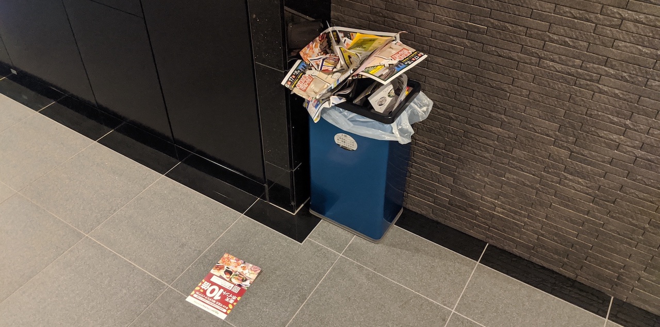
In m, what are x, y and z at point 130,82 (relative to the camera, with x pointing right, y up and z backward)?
(-0.93, 0.38, -2.43)

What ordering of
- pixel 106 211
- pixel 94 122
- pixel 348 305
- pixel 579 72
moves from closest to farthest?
1. pixel 579 72
2. pixel 348 305
3. pixel 106 211
4. pixel 94 122

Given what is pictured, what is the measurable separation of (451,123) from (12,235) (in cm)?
188

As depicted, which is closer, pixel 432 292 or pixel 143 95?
pixel 432 292

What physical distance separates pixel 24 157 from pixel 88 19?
2.62 feet

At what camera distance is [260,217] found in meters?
2.29

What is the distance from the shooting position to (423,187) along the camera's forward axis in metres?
2.23

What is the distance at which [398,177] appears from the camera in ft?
6.89

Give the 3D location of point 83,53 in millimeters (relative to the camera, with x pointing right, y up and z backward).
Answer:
(-1196, 535, -2520)

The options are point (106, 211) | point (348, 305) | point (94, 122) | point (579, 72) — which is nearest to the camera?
point (579, 72)

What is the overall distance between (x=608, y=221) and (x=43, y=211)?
231 centimetres

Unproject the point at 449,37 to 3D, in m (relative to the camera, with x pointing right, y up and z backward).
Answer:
(0.41, 0.43, -1.77)

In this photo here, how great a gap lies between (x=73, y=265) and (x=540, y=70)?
1.89 m

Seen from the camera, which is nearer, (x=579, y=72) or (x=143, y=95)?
(x=579, y=72)

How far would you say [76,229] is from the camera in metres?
2.23

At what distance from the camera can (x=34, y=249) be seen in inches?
84.3

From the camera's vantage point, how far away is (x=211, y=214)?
2.30m

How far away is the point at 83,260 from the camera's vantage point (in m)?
2.10

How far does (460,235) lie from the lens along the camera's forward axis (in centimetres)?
222

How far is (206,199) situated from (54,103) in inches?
48.3

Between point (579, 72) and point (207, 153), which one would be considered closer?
point (579, 72)

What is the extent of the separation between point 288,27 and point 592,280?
4.90 ft

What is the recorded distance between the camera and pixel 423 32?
182 centimetres
